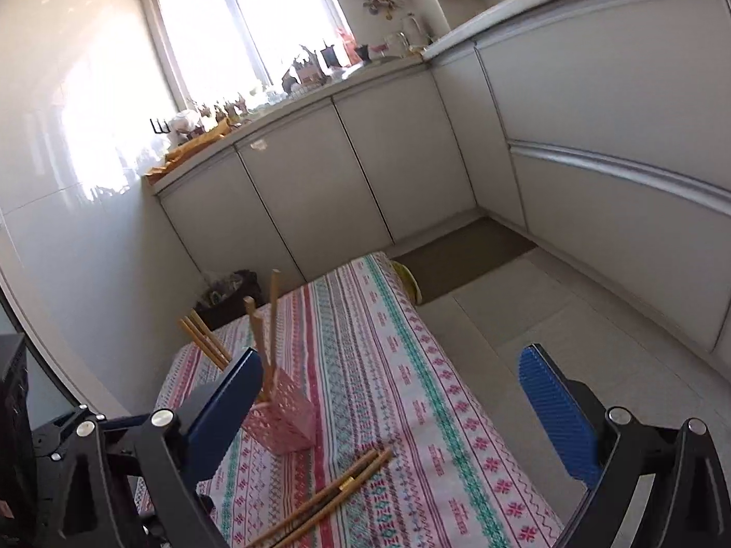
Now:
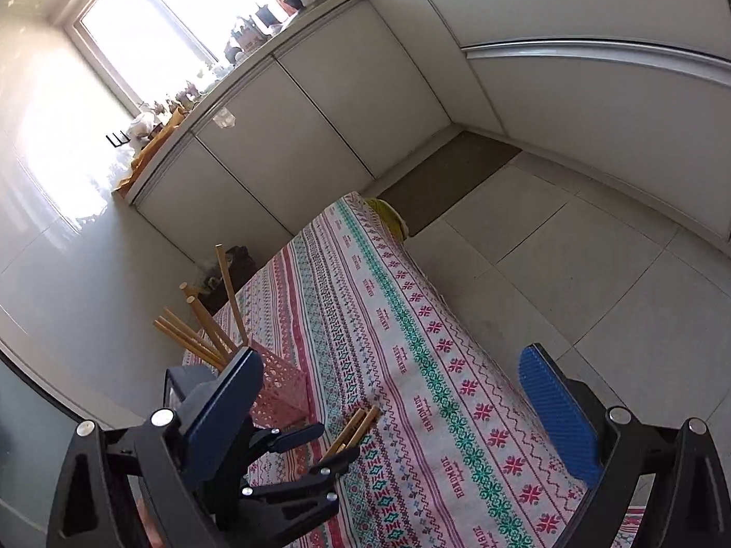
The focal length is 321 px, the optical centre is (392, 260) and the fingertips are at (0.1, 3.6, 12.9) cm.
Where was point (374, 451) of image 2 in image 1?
[383, 488]
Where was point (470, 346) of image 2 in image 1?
[483, 411]
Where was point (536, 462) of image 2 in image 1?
[534, 508]
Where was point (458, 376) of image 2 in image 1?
[472, 433]
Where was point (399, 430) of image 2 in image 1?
[411, 472]
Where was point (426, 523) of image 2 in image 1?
out of view
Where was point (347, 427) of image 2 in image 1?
[357, 464]
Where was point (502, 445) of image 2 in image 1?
[507, 492]
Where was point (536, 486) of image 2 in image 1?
[533, 527]
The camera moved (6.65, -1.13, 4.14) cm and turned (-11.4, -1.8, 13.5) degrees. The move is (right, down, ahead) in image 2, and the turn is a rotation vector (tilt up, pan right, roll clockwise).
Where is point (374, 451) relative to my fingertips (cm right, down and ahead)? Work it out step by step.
Match in image 1: (383, 488)
Lens distortion: too large to triangulate
Estimated depth: about 27.4 cm
Right of the camera: about -1.7 cm
Down from the camera: about 18.8 cm
From the fingertips = (right, down, depth) - fingertips = (-1.7, 18.8, 27.4) - (0.1, 3.6, 12.9) = (-1.8, 15.2, 14.5) cm
If I closed now, would that point be between the fingertips? no
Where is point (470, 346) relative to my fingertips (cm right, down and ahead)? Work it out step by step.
Match in image 1: (483, 411)
Lens distortion: too large to triangulate
Estimated depth: about 30.9 cm
Right of the camera: about 7.9 cm
Down from the camera: about 8.7 cm
From the fingertips = (right, down, depth) - fingertips = (7.9, 8.7, 30.9) - (0.1, 3.6, 12.9) = (7.8, 5.1, 18.0) cm
If I closed now, would that point be between the fingertips? no
